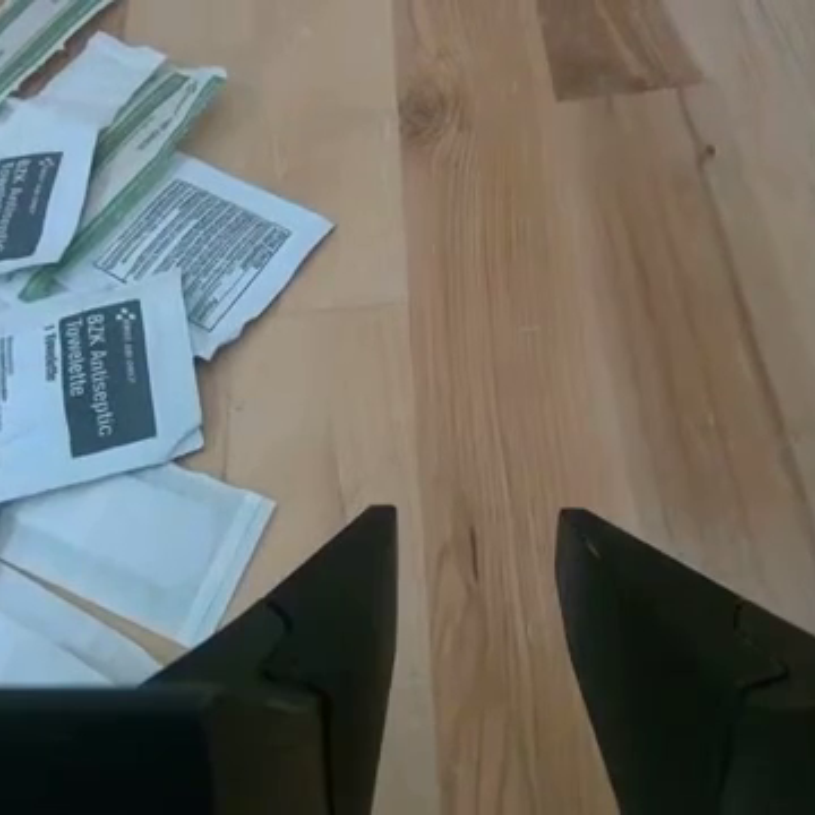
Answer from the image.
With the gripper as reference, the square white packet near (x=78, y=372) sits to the left.
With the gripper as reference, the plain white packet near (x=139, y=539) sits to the left.
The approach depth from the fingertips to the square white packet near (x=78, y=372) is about 7.1 centimetres.
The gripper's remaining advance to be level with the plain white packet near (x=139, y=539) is 4.1 centimetres.
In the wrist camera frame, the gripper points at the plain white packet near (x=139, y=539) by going down.
